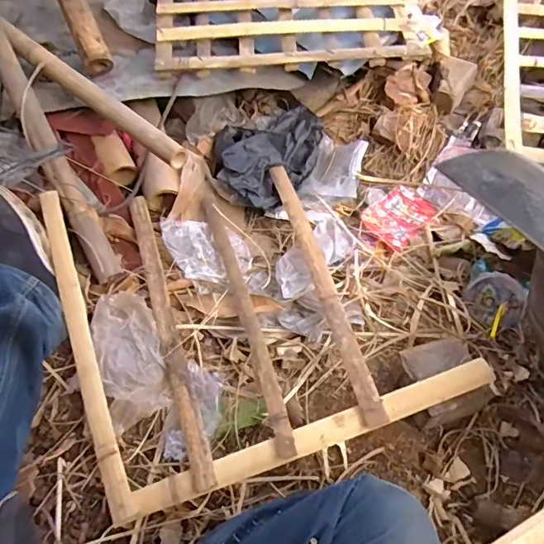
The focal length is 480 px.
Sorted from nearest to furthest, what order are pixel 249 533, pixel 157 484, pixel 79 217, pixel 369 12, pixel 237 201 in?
pixel 249 533 < pixel 157 484 < pixel 79 217 < pixel 237 201 < pixel 369 12

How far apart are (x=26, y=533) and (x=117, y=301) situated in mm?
333

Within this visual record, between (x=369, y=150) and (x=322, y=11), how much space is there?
1.029ft

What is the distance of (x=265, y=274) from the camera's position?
0.805 m

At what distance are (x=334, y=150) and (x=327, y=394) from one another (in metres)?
0.537

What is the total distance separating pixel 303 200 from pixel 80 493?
0.626 metres

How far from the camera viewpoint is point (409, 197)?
95.0 centimetres

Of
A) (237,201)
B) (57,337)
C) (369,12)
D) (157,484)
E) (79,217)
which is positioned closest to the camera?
(157,484)

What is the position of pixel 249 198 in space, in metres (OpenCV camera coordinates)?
(-0.042, -0.136, 0.870)

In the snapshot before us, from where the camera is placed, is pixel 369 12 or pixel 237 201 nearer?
pixel 237 201

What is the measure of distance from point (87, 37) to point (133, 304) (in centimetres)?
58.5

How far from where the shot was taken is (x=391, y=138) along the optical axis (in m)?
0.989

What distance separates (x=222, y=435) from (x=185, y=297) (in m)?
0.241

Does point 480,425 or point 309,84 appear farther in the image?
point 309,84

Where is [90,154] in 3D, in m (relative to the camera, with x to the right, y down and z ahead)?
(-0.361, -0.235, 0.947)

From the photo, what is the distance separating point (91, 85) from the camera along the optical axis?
87.5 centimetres

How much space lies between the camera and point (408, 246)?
864mm

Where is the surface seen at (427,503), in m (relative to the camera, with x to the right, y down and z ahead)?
(0.205, 0.305, 0.628)

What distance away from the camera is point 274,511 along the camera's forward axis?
0.565 metres

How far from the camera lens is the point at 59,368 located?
74.0 centimetres

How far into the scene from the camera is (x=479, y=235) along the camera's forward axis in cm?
79.8

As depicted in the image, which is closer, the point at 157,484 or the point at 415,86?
the point at 157,484

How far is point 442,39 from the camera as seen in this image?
3.589ft
